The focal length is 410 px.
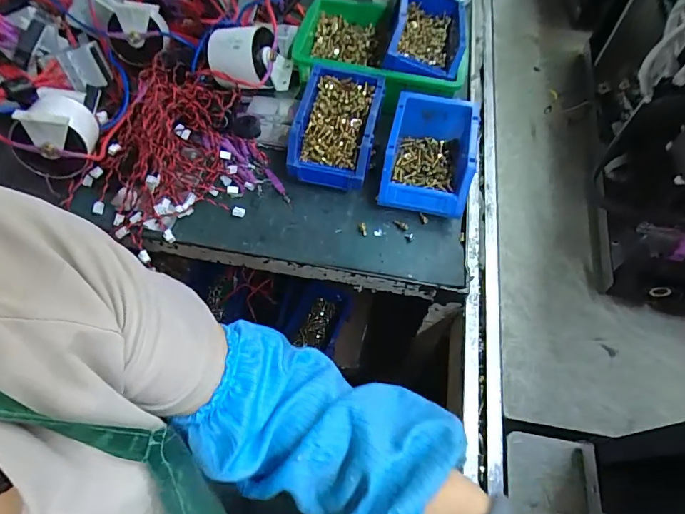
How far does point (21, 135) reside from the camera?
463mm

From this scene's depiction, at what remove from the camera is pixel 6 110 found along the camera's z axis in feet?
1.666

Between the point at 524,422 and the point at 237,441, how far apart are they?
30.6cm

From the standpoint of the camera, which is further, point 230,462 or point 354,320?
point 354,320

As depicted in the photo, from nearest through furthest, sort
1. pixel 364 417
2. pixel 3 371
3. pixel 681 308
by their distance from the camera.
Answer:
1. pixel 3 371
2. pixel 364 417
3. pixel 681 308

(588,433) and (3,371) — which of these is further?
(588,433)

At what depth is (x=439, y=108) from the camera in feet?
1.827

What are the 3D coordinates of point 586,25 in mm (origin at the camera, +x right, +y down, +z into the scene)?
(470, -447, 787)

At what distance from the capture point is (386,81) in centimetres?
58.6

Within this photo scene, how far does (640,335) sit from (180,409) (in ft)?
1.648

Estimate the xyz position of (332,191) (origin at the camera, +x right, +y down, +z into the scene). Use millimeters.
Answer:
(-13, -87, 545)

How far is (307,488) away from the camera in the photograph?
11.28 inches

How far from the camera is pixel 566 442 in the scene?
0.417 m

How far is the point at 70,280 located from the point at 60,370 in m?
0.042

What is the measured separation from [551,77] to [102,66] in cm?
75.4

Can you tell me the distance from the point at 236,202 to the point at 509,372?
15.44 inches

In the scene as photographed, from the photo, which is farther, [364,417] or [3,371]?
[364,417]

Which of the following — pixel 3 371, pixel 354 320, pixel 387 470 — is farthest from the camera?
pixel 354 320

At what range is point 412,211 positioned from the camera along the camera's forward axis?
20.62 inches

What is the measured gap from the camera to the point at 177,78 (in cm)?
61.8

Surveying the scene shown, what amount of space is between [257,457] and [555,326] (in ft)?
1.222

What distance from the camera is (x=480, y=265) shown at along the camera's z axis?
0.527 meters

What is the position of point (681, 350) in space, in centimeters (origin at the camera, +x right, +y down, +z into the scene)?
(38.9, 10.7, 46.9)
